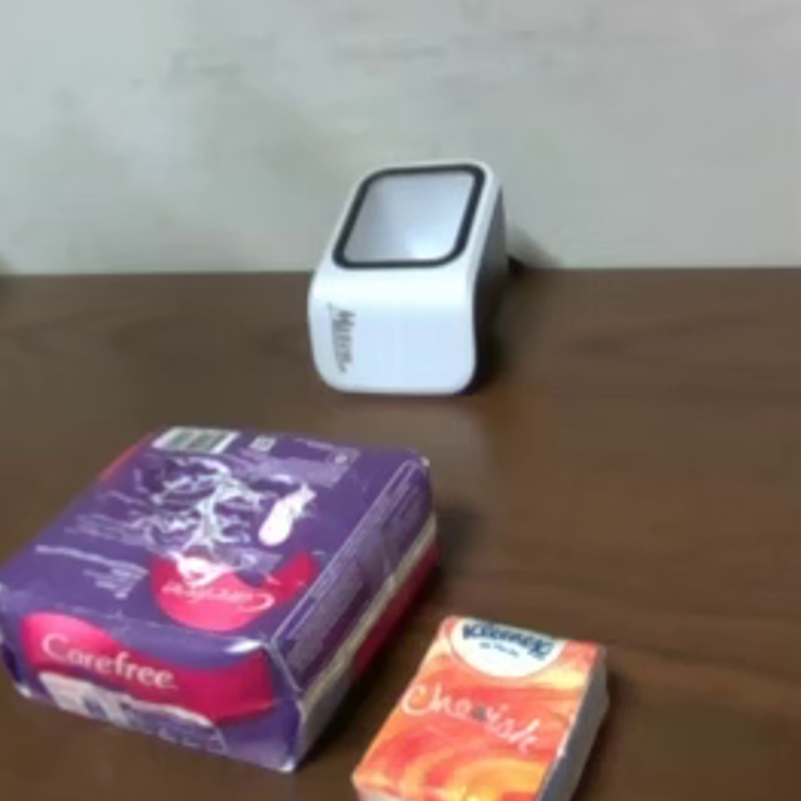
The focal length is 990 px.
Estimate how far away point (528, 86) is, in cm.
57.4
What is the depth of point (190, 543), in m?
0.334
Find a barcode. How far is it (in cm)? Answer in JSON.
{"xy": [184, 437], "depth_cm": 39.8}
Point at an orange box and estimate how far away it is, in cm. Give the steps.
Position in the image: (467, 772)
Opposite edges: (399, 704), (577, 775)
Apparent size = √((577 − 399)² + (775 − 704)²) = 192 px
Actual size ≈ 5.4 cm
Distance from the camera = focal length × actual size / apparent size = 990 × 5.4 / 192 = 27.8 cm
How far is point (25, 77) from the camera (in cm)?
70.3
